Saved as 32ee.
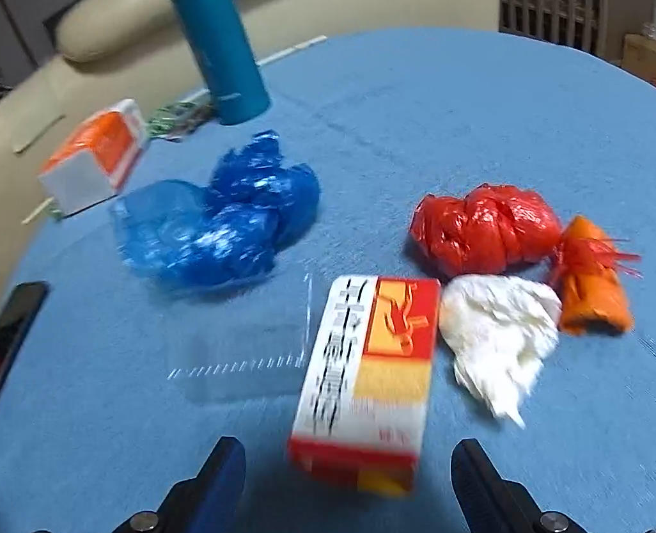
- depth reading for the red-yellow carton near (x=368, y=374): 14.0 cm
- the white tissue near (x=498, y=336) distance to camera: 15.3 cm
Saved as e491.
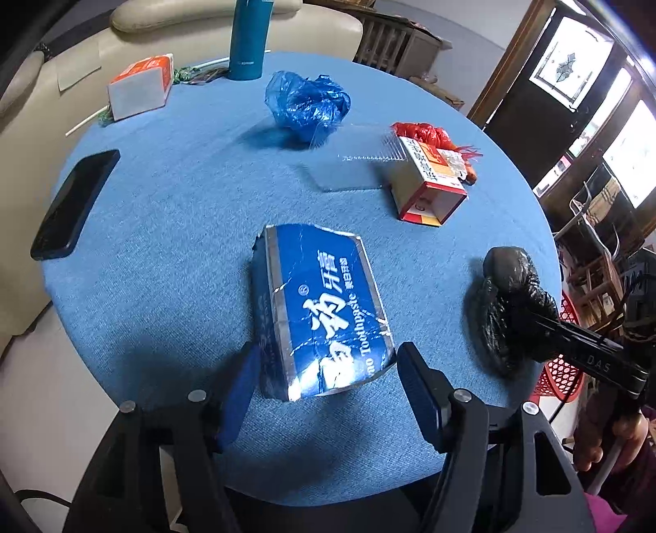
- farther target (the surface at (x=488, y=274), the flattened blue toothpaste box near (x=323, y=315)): the surface at (x=488, y=274)
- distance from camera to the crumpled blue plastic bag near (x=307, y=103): 20.6 cm
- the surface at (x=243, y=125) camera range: 24.3 cm
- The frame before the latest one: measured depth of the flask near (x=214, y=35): 35.9 cm
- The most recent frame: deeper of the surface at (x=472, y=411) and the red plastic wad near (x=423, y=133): the red plastic wad near (x=423, y=133)
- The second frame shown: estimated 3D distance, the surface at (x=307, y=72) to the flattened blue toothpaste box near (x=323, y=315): 53.5 cm
